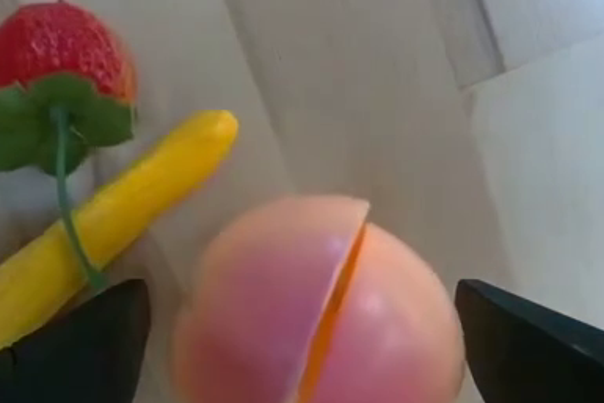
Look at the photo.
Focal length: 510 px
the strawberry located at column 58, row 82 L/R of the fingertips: left
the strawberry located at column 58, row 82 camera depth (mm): 84
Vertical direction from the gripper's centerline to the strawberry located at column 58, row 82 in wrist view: up
